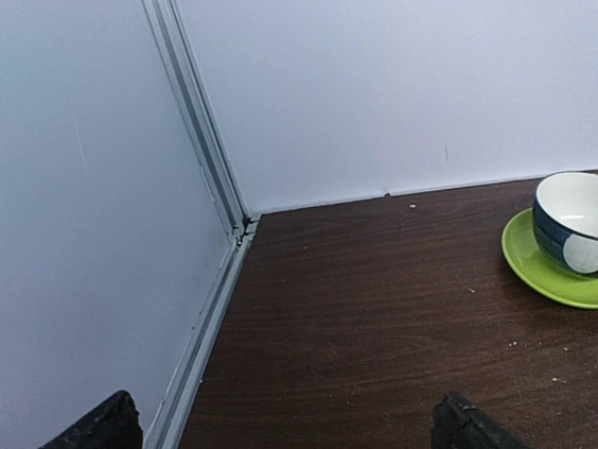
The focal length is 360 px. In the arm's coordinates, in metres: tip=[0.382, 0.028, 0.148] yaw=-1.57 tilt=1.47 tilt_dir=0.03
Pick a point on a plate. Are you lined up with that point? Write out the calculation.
Plate: at (585, 293)
Where the gripper would land if lowered vertically: below the image
Gap right in the image: about 0.232 m
Gap up in the image: about 0.118 m
Image right, in the arm's axes = (cos(yaw), sin(yaw)) = (cos(-1.57), sin(-1.57)) = (0.001, -1.000)
Image up, in the arm's axes = (-sin(yaw), cos(yaw)) = (1.000, 0.001)
Move = gap right * image right + gap up * image up = 0.232 * (0.001, -1.000) + 0.118 * (1.000, 0.001) = (0.118, -0.232) m
New position = tip + move = (0.382, 0.028) + (0.118, -0.232) = (0.500, -0.204) m
Length of the move = sqrt(0.118^2 + (-0.232)^2) = 0.260 m
Lined up (within 0.02 m)? 0.260 >= 0.02, so no
